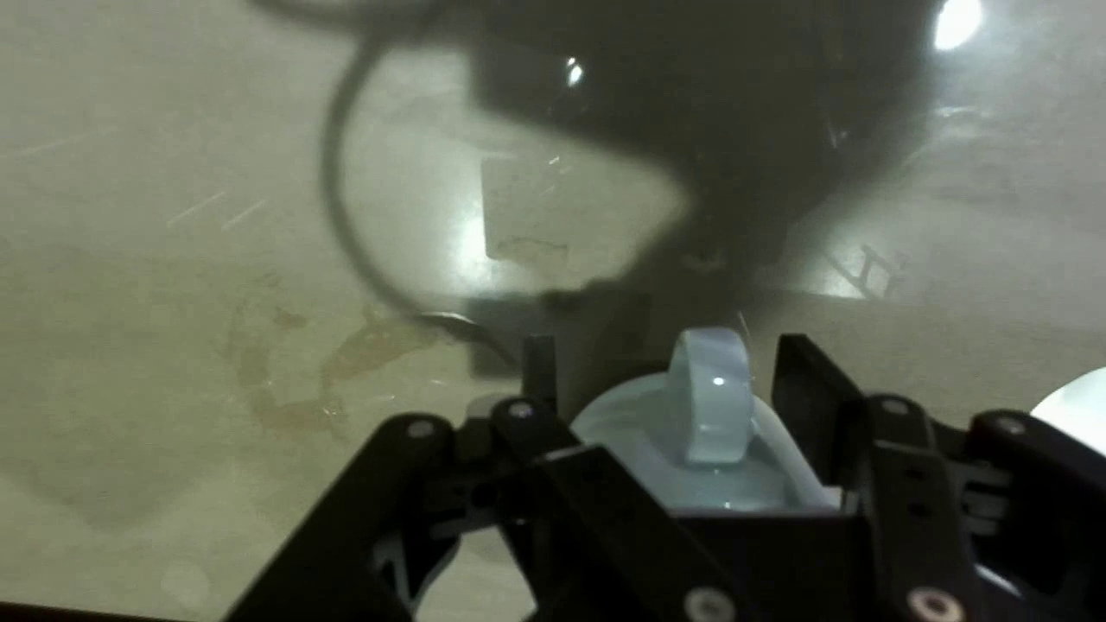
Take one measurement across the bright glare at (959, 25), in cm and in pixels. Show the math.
Actual size ≈ 1.0 cm
Opposite edges: (937, 25), (979, 25)
Apparent size = 979 - 937 = 42 px
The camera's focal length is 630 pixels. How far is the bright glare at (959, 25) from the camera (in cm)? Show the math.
Distance = focal length × actual size / apparent size = 630 × 1.0 / 42 = 15.0 cm
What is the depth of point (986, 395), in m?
0.202
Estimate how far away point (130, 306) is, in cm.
19.2
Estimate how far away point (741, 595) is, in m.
0.072
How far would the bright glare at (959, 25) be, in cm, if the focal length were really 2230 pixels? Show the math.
Distance = focal length × actual size / apparent size = 2230 × 1.0 / 42 = 53.1 cm
